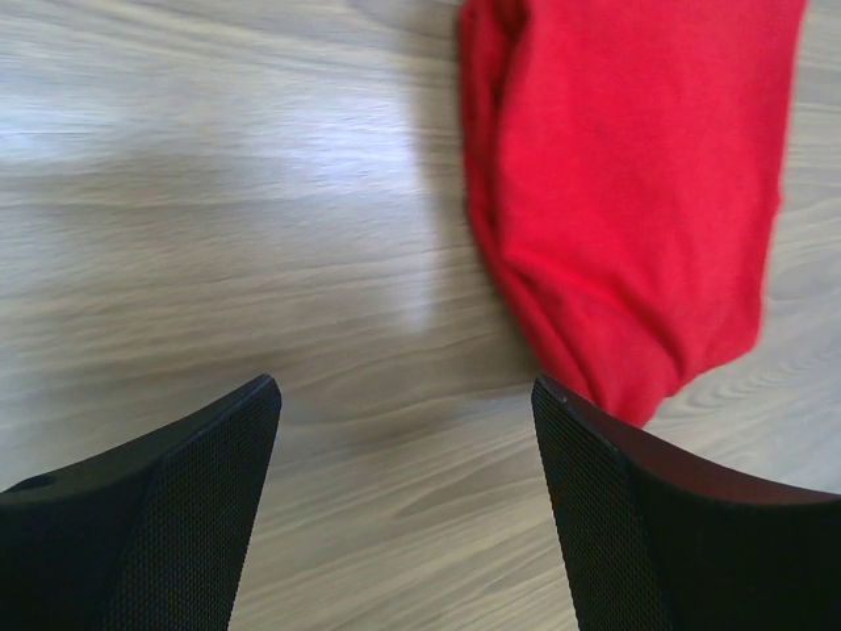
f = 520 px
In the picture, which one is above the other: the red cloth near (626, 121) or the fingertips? the red cloth near (626, 121)
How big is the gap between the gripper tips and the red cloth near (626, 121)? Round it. about 17 cm
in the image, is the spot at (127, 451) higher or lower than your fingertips lower
